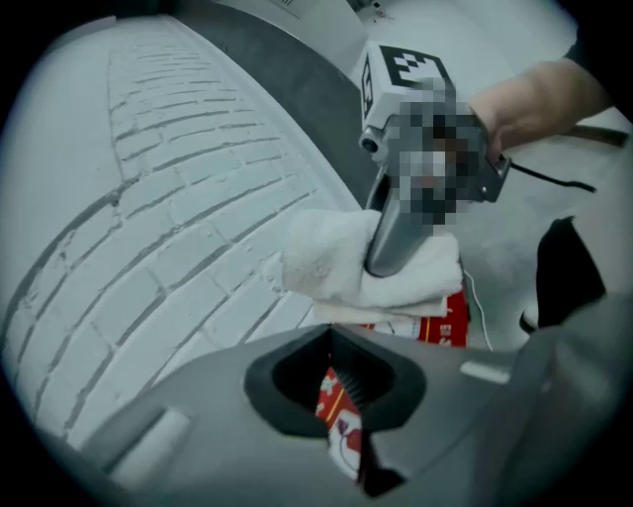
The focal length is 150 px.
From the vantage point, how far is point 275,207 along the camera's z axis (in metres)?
0.301

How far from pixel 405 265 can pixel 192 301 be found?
262 millimetres

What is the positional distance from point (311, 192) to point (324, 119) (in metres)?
0.227

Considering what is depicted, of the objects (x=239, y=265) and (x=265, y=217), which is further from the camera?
(x=265, y=217)

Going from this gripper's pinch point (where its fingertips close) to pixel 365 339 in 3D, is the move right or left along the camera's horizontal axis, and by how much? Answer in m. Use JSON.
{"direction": "right", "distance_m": 0.020}

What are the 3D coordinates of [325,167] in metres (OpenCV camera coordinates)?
(0.012, -0.254, 0.418)

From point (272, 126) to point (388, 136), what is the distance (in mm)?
439

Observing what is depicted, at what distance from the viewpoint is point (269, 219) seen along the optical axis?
28.5 cm

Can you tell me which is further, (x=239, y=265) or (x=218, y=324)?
(x=239, y=265)

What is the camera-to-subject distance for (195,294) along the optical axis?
0.172 metres

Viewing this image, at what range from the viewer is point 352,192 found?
0.446 metres

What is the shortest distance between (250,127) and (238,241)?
326 mm

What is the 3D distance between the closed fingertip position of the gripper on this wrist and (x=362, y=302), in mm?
29

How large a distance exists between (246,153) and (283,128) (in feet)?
0.609

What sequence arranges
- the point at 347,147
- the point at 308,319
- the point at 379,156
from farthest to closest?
the point at 347,147, the point at 308,319, the point at 379,156

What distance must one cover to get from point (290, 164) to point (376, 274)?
37.6 centimetres

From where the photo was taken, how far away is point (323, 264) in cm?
11.0

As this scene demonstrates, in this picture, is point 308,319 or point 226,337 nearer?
point 226,337

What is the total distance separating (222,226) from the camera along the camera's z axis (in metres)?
0.221

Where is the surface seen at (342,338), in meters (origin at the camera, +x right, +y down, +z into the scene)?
(0.015, 0.061, 0.096)

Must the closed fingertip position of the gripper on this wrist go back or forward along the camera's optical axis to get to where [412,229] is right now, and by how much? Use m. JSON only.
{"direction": "back", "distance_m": 0.022}

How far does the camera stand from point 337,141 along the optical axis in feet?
1.217

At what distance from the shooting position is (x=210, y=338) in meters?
0.167

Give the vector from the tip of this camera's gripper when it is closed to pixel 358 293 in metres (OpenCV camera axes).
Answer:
(0.022, -0.019, 0.007)

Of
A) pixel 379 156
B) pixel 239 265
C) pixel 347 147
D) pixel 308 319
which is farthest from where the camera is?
pixel 347 147

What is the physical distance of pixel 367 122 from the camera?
0.104 metres

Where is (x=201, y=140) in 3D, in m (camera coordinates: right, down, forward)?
(-0.252, -0.233, 0.216)
